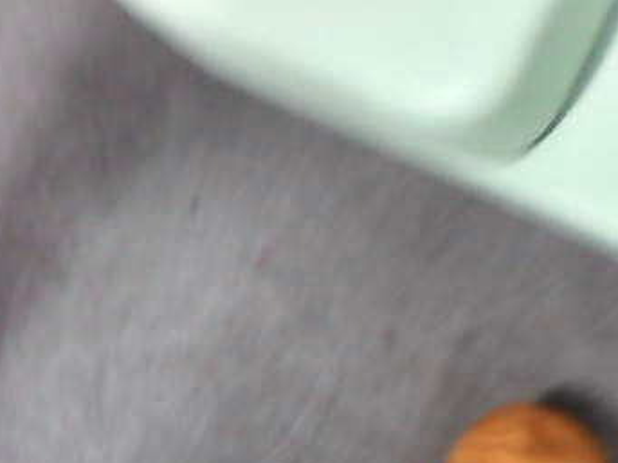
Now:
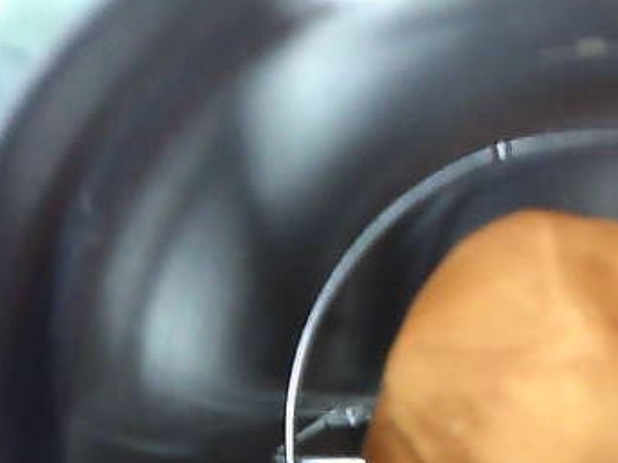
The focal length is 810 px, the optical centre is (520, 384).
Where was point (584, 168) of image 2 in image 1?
out of view
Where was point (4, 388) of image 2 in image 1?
out of view
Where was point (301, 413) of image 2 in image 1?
out of view
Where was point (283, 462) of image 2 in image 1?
out of view
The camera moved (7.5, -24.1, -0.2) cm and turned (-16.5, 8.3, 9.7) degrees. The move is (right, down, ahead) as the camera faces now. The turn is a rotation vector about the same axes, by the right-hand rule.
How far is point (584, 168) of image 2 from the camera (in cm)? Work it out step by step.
Match in image 1: out of view, so can't triangulate
Depth by eye ≈ 16.7 cm
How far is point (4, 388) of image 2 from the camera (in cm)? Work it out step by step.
Match in image 1: out of view, so can't triangulate
Depth by eye ≈ 14.0 cm
